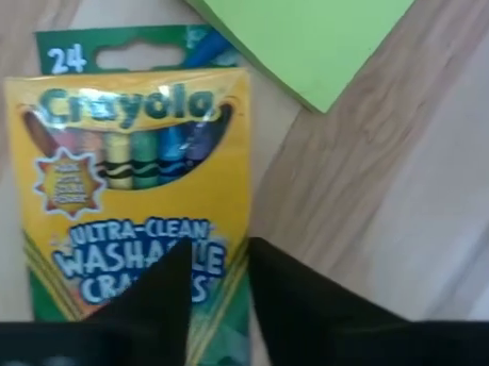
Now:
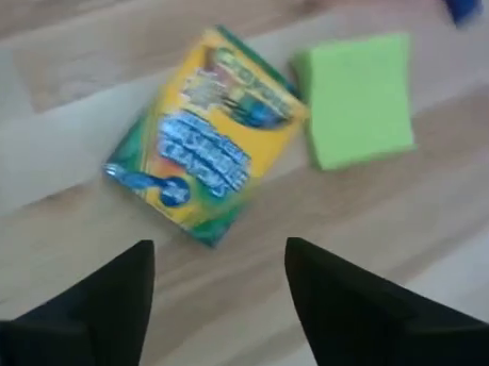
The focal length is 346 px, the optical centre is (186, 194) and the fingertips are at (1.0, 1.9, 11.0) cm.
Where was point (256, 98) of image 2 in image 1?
[151, 128]
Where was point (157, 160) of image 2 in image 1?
[93, 312]
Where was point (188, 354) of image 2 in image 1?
out of view
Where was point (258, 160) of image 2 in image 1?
[223, 217]
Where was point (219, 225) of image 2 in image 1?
[232, 329]
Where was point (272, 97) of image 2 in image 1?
[168, 106]
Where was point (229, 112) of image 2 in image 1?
[127, 184]
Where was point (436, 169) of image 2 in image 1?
out of view
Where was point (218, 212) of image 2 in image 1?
[220, 315]
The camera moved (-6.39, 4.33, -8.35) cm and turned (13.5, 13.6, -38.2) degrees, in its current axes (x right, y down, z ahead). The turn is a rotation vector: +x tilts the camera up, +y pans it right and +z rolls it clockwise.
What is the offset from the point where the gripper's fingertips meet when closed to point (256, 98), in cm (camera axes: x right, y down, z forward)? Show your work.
Match in image 1: (151, 128)
Lens distortion: small
With the camera's turn undone = (151, 128) rotated by (-13.5, -13.6, 38.2) degrees = (96, 169)
Parallax in x = 96 - 256 = -160 px
Pixels from centre = 96 - 186 = -90 px
Depth = (focal length * move right - pixels from centre * move ahead) / parallax = (346 * (-6.39) - (-90) * (-8.35)) / (-160) = (-2210.94 - 751.5) / (-160) = -2962.44 / (-160) = 18.5 cm
Right of the camera = (x - centre x) * depth / focal length = (256 - 186) * 18.5 / 346 = 3.7 cm
Down from the camera = (y - centre y) * depth / focal length = (98 - 194) * 18.5 / 346 = -5.1 cm
Offset = (right, down, depth) - fingertips = (3.7, -5.1, 18.5) - (1.0, 1.9, 11.0) = (2.7, -7.0, 7.5) cm
Between the fingers? no
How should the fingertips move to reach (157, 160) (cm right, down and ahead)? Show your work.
Match in image 1: (93, 312)
Lens distortion: small
With the camera's turn undone = (93, 312) rotated by (-13.5, -13.6, 38.2) degrees = (-110, 292)
Parallax in x = -110 - 157 = -267 px
Pixels from centre = -110 - 186 = -296 px
Depth = (focal length * move right - pixels from centre * move ahead) / parallax = (346 * (-6.39) - (-296) * (-8.35)) / (-267) = (-2210.94 - 2471.6) / (-267) = -4682.54 / (-267) = 17.5 cm
Right of the camera = (x - centre x) * depth / focal length = (157 - 186) * 17.5 / 346 = -1.5 cm
Down from the camera = (y - centre y) * depth / focal length = (160 - 194) * 17.5 / 346 = -1.7 cm
Offset = (right, down, depth) - fingertips = (-1.5, -1.7, 17.5) - (1.0, 1.9, 11.0) = (-2.5, -3.6, 6.5) cm
Between the fingers? no
